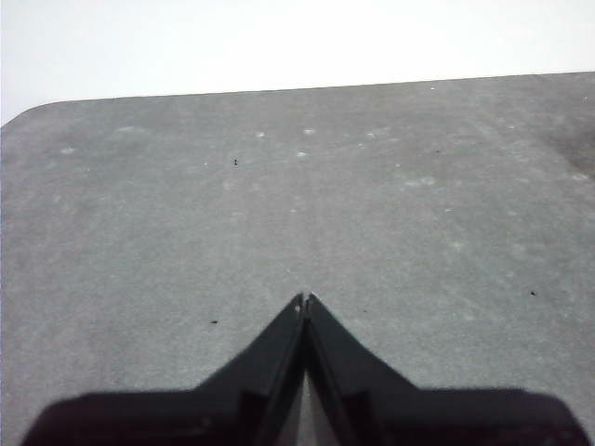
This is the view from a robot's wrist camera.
Depth ordering question: point (72,255) in front of point (125,83) relative to the camera?
[A] Yes [B] No
A
Depth ordering question: point (204,339) in front of point (167,274) relative to the camera?
[A] No [B] Yes
B
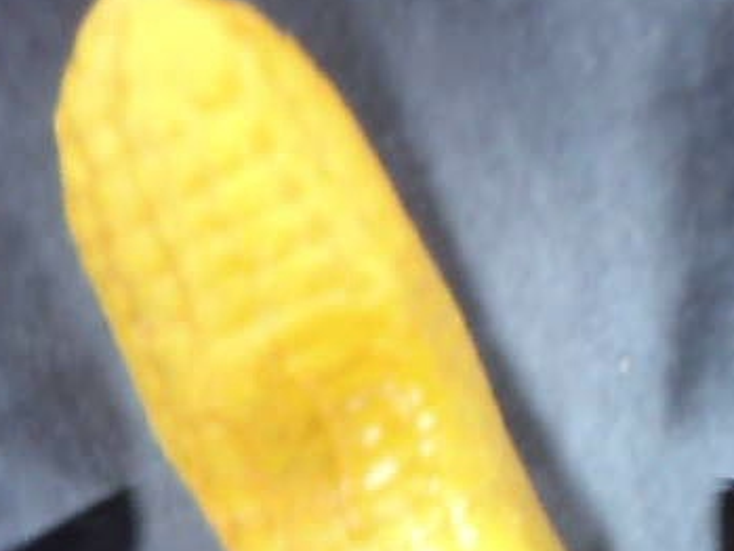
Depth ordering question: point (85,3) in front of point (108,91) relative to the camera?
[A] Yes [B] No
B
Depth ordering question: point (45,188) in front of point (221,425) relative to the camera?
[A] No [B] Yes
A
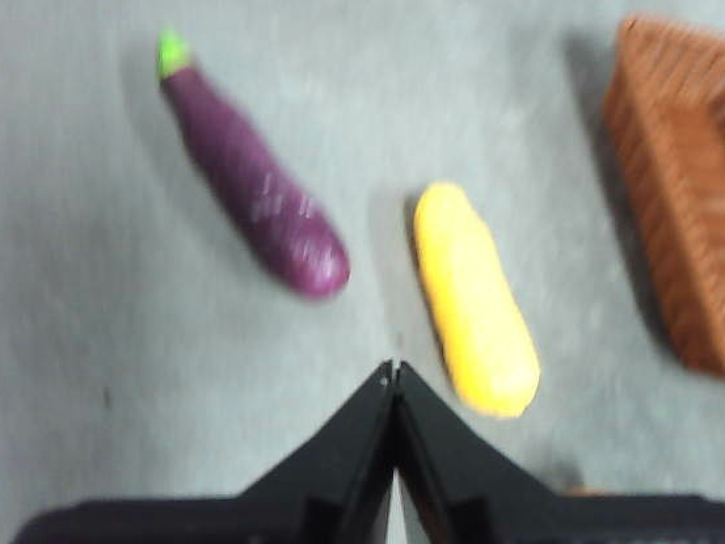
Depth ordering question: point (472,118) in front of point (584,74) relative to the camera?
[A] No [B] Yes
B
Depth ordering question: point (536,133) in front of point (17,237) relative to the camera?
[A] No [B] Yes
A
